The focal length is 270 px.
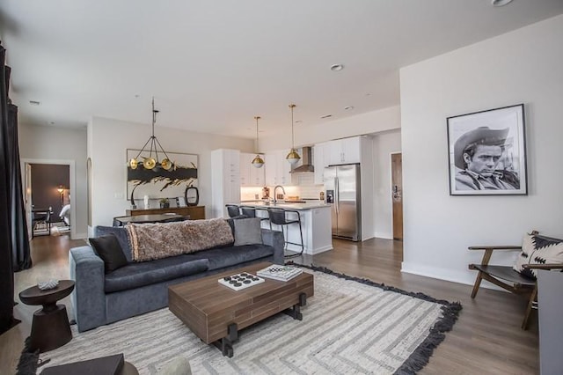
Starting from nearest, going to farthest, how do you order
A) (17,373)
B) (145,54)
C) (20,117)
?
(17,373) < (145,54) < (20,117)

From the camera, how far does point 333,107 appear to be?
231 inches

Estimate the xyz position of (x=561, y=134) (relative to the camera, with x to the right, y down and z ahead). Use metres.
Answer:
(2.93, -0.56, 2.87)

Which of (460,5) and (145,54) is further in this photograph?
(145,54)

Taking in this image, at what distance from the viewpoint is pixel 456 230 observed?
3.56m

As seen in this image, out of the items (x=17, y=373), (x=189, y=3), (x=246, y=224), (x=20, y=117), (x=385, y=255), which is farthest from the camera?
(x=20, y=117)

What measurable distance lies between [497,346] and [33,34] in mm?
5276

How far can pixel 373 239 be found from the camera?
6582mm

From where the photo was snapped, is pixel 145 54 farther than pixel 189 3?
Yes

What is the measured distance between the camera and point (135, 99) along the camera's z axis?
5.06 m

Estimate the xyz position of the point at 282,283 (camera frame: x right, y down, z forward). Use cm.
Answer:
(1, 89, 251)

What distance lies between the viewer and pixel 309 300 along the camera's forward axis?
302 cm

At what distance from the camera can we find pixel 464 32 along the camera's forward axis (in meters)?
3.09

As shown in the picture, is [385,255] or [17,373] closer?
[17,373]

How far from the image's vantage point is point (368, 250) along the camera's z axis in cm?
546

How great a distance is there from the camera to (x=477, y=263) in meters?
3.41

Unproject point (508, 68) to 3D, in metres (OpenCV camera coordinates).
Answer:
(2.63, -1.38, 3.17)

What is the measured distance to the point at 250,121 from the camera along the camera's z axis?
697 centimetres

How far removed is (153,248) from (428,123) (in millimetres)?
3937

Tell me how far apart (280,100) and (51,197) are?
1086 centimetres

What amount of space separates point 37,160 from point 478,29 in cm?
928

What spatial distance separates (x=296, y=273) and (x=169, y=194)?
5.52 meters

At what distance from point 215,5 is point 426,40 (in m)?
2.44
